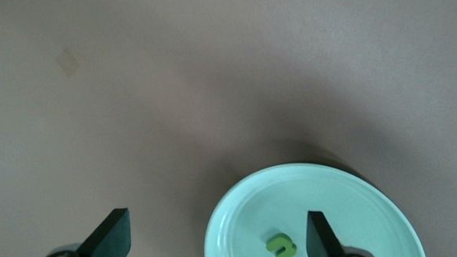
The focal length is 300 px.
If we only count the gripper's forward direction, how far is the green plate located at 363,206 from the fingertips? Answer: 102 mm
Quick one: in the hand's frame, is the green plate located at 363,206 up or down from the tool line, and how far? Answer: down by 43 mm
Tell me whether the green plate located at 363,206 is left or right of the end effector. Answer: right
